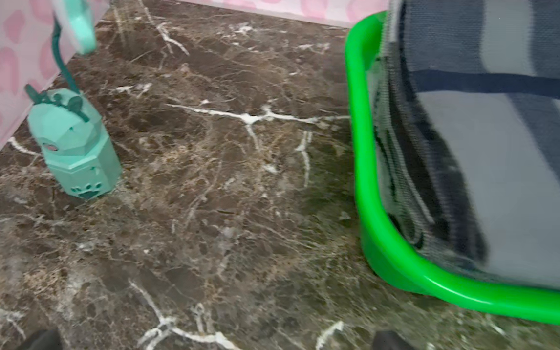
depth of the spot at <328, 86>
It's 43.7 centimetres away.
Which one's further back, the spot at <70, 106> or the spot at <212, 212>?
The spot at <212, 212> is more distant.
If you stretched a string from the spot at <70, 106> straight to the spot at <328, 86>, how long would it be?
It's about 30.6 centimetres.
closest to cam between the spot at <105, 75> and the spot at <165, 189>?
The spot at <165, 189> sits closer.
